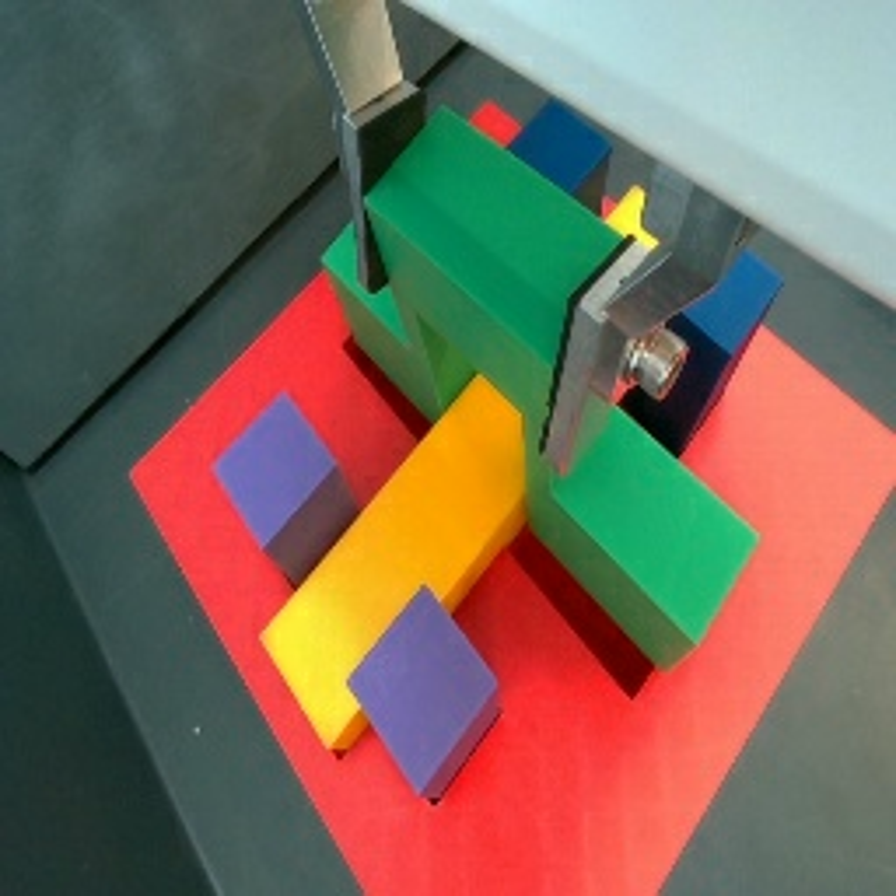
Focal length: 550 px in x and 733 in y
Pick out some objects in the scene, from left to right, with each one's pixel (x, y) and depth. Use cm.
purple block: [281, 477]; 17.3 cm
purple block: [428, 694]; 14.7 cm
yellow block: [456, 502]; 19.3 cm
blue block: [558, 145]; 20.6 cm
red sheet: [579, 785]; 18.4 cm
yellow block: [624, 218]; 22.5 cm
blue block: [719, 330]; 17.3 cm

